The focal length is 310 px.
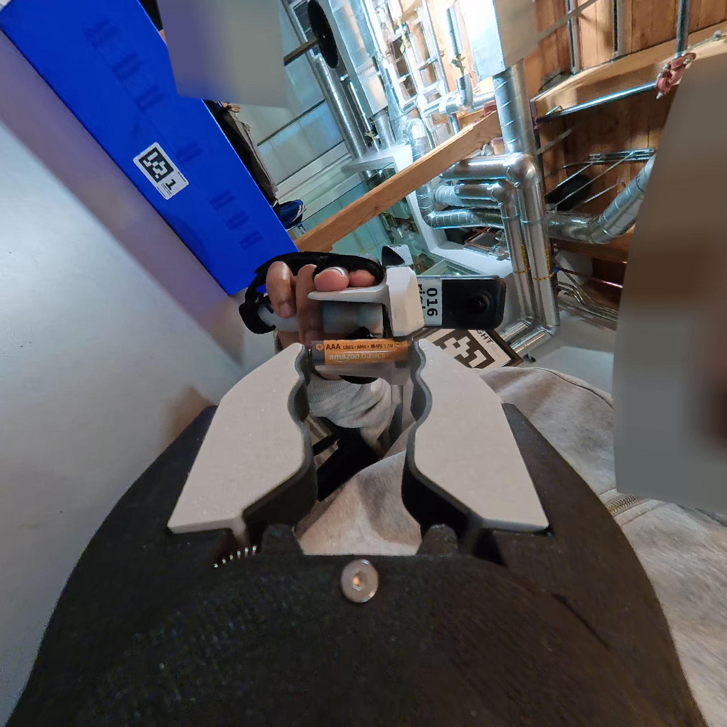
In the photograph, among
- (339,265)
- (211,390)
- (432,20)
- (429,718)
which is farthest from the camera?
(432,20)

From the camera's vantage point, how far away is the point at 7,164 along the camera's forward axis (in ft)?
0.547

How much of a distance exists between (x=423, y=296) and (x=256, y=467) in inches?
8.95

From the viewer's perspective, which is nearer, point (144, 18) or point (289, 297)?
point (289, 297)

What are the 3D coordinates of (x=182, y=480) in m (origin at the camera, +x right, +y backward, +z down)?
(-0.040, -0.070, 0.026)

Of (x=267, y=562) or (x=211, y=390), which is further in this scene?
(x=211, y=390)

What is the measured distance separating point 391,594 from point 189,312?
0.895 feet

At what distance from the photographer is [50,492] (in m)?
0.097

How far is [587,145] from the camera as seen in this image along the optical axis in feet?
9.112

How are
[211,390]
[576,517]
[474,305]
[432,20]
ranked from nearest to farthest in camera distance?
[576,517], [211,390], [474,305], [432,20]

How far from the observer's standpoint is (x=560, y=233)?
260.5 centimetres

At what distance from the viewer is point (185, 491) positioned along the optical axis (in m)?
0.068

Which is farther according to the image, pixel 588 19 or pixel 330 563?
pixel 588 19

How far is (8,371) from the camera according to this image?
10.7 centimetres

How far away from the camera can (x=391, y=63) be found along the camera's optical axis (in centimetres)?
370.2

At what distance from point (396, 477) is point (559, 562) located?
287mm

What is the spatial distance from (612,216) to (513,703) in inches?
109.57

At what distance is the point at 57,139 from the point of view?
23.0cm

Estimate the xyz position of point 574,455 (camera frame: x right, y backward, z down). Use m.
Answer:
(0.193, -0.288, 0.085)

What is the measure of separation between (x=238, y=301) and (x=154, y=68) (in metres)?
0.224

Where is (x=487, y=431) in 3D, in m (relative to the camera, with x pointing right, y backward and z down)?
(0.032, -0.082, 0.018)

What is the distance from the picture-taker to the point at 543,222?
2.476 metres

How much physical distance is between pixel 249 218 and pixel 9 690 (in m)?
0.367
